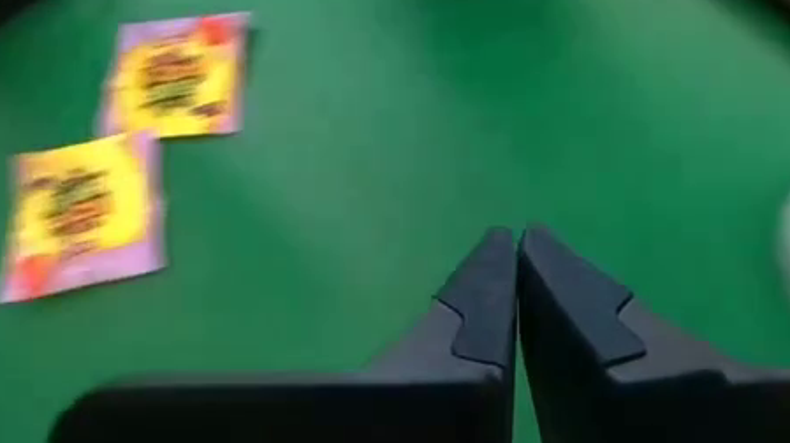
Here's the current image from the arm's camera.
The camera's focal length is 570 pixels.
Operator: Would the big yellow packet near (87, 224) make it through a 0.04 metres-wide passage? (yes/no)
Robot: no
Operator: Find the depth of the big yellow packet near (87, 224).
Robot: 30.3 centimetres
